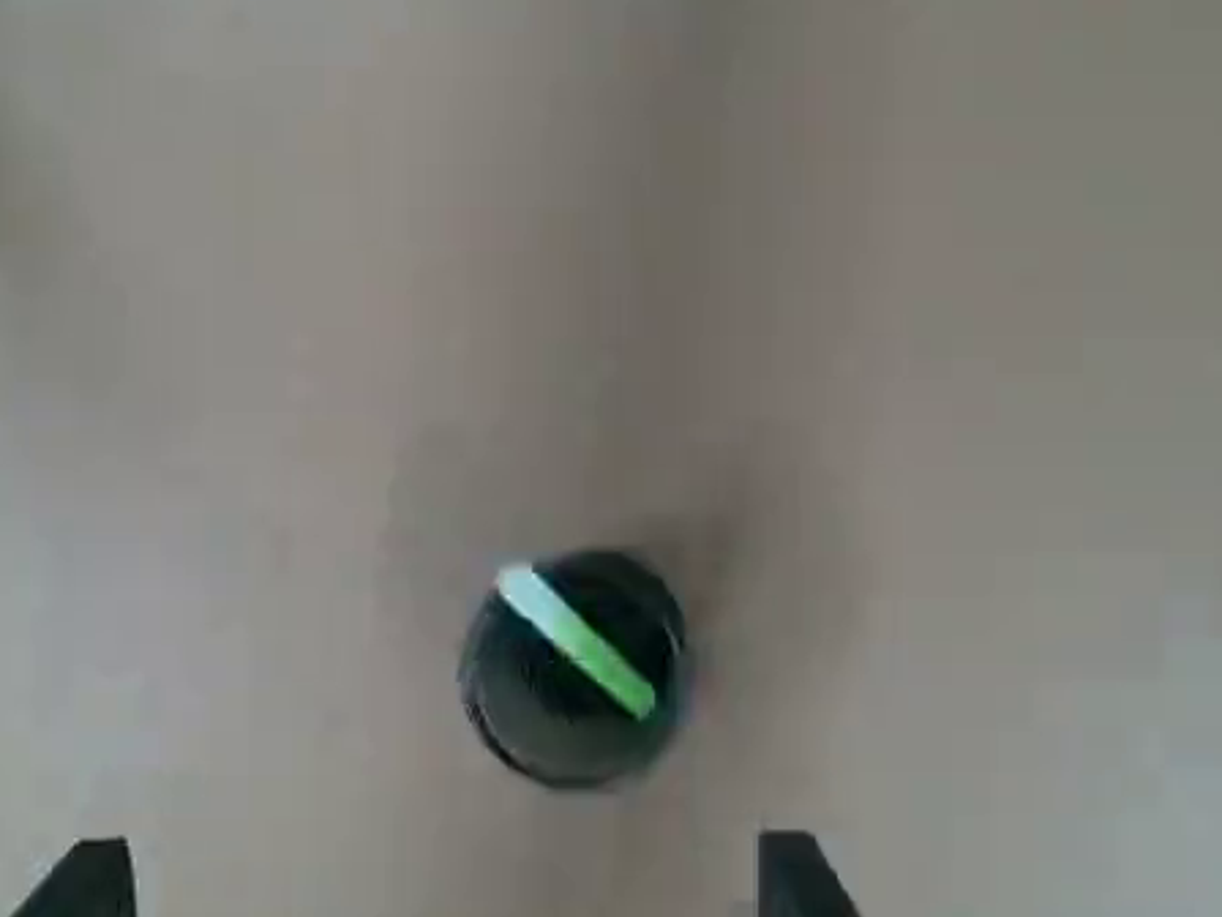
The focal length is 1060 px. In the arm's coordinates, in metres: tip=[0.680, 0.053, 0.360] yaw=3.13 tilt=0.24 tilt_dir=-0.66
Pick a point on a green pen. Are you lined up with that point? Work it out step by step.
Green pen: at (579, 639)
Spot straight below the gripper: (633, 609)
Offset right in the picture ≈ -0.018 m
Offset up in the picture ≈ -0.007 m
Picture right, in the arm's axes = (cos(yaw), sin(yaw)) = (cos(3.13), sin(3.13)) = (-1.000, 0.012)
Picture up, in the arm's axes = (-sin(yaw), cos(yaw)) = (-0.012, -1.000)
Move = offset right * picture right + offset up * picture up = -0.018 * (-1.000, 0.012) + (-0.007) * (-0.012, -1.000) = (0.018, 0.007) m
New position = tip + move = (0.680, 0.053) + (0.018, 0.007) = (0.698, 0.060) m
Distance to move = sqrt(0.018^2 + 0.007^2) = 0.019 m
Lined up (within 0.02 m)? 0.019 < 0.02, so yes
